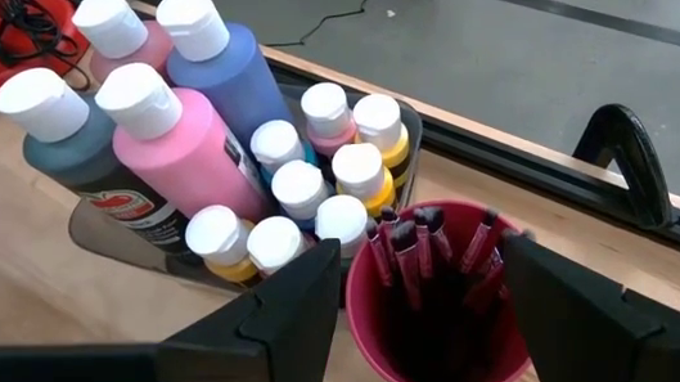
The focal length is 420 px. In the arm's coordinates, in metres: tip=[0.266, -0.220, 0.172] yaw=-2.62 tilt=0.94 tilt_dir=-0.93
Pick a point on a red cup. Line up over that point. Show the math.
Red cup: pixel (379, 326)
Going straight down, the gripper lands at: (450, 344)
Offset right in the image ≈ -0.029 m
Offset up in the image ≈ 0.002 m
Image right, in the arm's axes = (cos(yaw), sin(yaw)) = (cos(-2.62), sin(-2.62)) = (-0.867, -0.498)
Image up, in the arm's axes = (-sin(yaw), cos(yaw)) = (0.498, -0.867)
Move = offset right * image right + offset up * image up = -0.029 * (-0.867, -0.498) + 0.002 * (0.498, -0.867) = (0.026, 0.013) m
Goal = tip + move = (0.266, -0.220) + (0.026, 0.013) = (0.292, -0.207) m
Length of the move = sqrt(0.026^2 + 0.013^2) = 0.029 m
Lined up before moving (within 0.02 m)? 0.029 >= 0.02, so no
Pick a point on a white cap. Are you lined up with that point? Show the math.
White cap: pixel (37, 100)
Going straight down, the gripper lands at: (450, 344)
Offset right in the image ≈ -0.172 m
Offset up in the image ≈ 0.085 m
Image right, in the arm's axes = (cos(yaw), sin(yaw)) = (cos(-2.62), sin(-2.62)) = (-0.867, -0.498)
Image up, in the arm's axes = (-sin(yaw), cos(yaw)) = (0.498, -0.867)
Move = offset right * image right + offset up * image up = -0.172 * (-0.867, -0.498) + 0.085 * (0.498, -0.867) = (0.191, 0.012) m
Goal = tip + move = (0.266, -0.220) + (0.191, 0.012) = (0.457, -0.208) m
Length of the move = sqrt(0.191^2 + 0.012^2) = 0.191 m
Lined up (within 0.02 m)? 0.191 >= 0.02, so no
